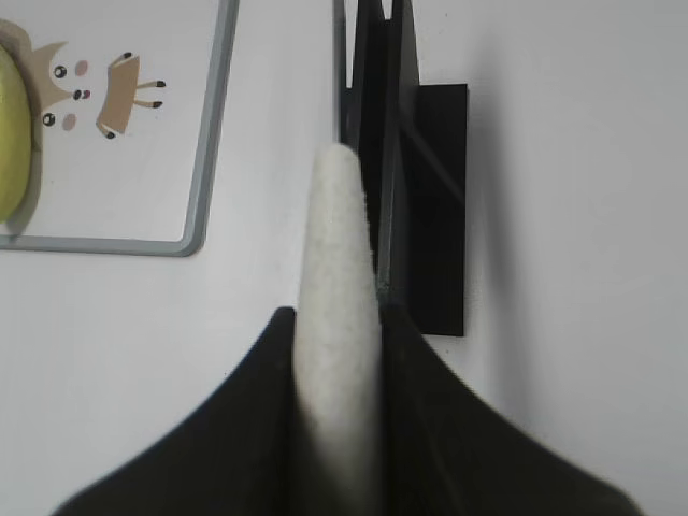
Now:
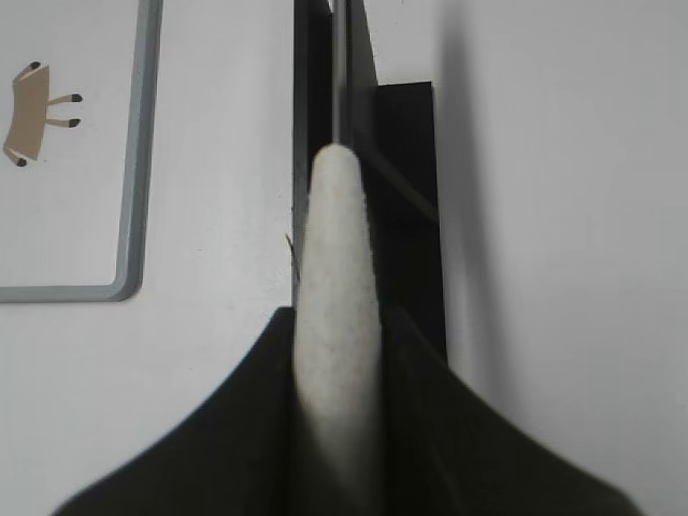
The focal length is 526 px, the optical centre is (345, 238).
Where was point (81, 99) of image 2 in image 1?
[164, 85]
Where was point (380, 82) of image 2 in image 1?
[421, 82]
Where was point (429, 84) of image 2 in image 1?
[465, 86]
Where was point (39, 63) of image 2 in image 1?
[131, 54]
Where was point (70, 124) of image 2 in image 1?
[154, 105]
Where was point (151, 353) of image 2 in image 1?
[207, 302]
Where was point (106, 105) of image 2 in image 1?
[185, 91]
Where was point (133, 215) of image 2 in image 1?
[201, 184]
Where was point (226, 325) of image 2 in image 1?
[273, 282]
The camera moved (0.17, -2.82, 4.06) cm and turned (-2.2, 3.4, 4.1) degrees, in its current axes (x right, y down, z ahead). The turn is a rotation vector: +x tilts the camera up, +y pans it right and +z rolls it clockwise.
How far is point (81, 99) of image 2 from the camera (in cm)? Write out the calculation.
In image 1: (164, 85)
Lens distortion: small
Corrected for the turn = (164, 85) rotated by (2.2, -3.4, -4.1) degrees = (114, 74)
Parallax in x = 114 - 81 = 33 px
Pixels from centre = 114 - 345 = -231 px
Depth = (focal length * move right - pixels from centre * move ahead) / parallax = (526 * 0.17 - (-231) * 4.06) / 33 = (89.42 - (-937.86)) / 33 = 1027.28 / 33 = 31.1 cm
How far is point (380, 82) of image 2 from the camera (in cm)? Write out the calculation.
In image 1: (421, 82)
Lens distortion: small
Corrected for the turn = (421, 82) rotated by (2.2, -3.4, -4.1) degrees = (378, 57)
Parallax in y = 57 - 82 = -25 px
Pixels from centre = 57 - 238 = -181 px
Depth = (focal length * move down - pixels from centre * move ahead) / parallax = (526 * (-2.82) - (-181) * 4.06) / (-25) = (-1483.32 - (-734.86)) / (-25) = -748.46 / (-25) = 29.9 cm
